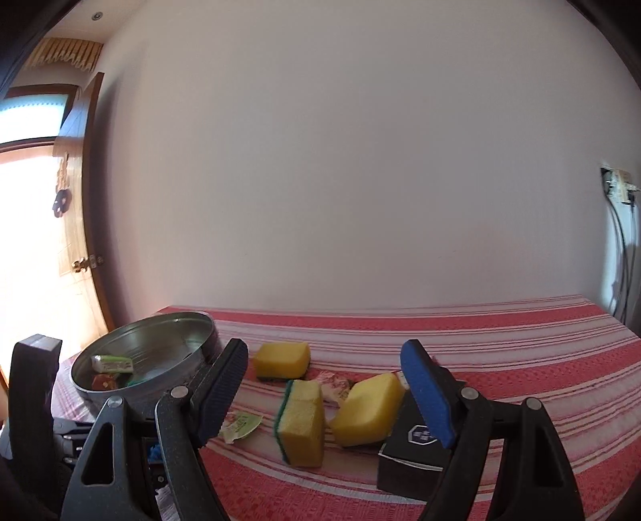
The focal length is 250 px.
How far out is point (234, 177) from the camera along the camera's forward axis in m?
0.53

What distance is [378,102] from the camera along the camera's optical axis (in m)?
0.40

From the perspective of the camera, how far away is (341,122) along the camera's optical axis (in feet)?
1.41

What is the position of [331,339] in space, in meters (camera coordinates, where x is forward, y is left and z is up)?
(0.406, -0.014, -0.106)

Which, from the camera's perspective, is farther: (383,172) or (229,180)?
(229,180)

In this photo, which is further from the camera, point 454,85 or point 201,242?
point 201,242

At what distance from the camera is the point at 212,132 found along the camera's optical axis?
20.37 inches

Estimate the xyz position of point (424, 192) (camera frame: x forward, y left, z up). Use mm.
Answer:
(427, -194, 158)

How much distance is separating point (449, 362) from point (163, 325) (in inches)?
19.45

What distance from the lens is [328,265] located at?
0.52 meters

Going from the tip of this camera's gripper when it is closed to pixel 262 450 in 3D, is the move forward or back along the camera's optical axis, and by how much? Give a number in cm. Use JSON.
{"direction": "forward", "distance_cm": 5.7}

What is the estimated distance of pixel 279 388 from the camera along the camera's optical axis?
0.933ft

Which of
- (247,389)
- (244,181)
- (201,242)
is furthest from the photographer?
(201,242)

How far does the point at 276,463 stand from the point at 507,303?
50.7 centimetres

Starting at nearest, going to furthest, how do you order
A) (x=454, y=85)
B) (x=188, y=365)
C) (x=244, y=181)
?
(x=188, y=365) < (x=454, y=85) < (x=244, y=181)

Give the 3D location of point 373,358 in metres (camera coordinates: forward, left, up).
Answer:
(0.330, -0.071, -0.116)

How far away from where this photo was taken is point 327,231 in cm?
50.4

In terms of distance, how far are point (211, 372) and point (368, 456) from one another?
169 mm

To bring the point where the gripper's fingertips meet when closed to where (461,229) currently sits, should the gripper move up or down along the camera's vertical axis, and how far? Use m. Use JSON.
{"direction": "up", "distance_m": 0.126}

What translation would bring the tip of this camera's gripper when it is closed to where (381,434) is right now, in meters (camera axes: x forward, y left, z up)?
(0.032, -0.044, -0.087)

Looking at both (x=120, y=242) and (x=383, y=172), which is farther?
(x=120, y=242)

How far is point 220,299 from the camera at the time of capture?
644 millimetres

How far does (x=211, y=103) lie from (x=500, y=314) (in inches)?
33.02

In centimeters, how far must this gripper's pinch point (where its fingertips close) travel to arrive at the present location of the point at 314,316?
38.9

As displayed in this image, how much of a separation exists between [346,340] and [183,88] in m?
0.83

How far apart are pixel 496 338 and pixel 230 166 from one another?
0.65 meters

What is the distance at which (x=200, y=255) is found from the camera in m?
0.63
